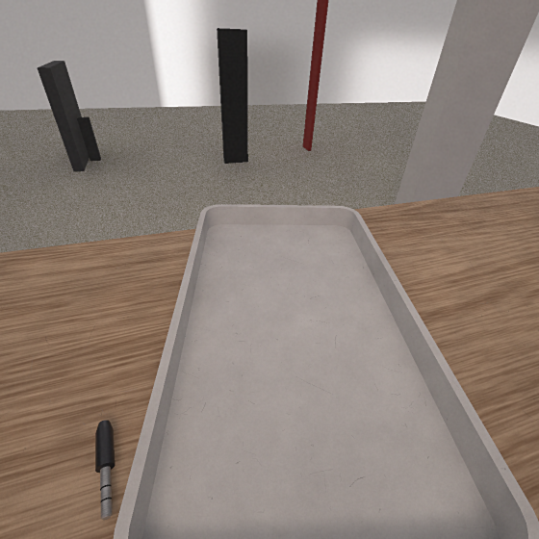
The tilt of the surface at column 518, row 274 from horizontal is 0 deg.
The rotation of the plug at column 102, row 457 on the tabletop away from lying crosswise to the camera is 66 deg.
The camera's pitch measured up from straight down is 52 deg.
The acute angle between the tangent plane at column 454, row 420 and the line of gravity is 0 deg.
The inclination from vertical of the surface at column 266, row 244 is 90 deg.
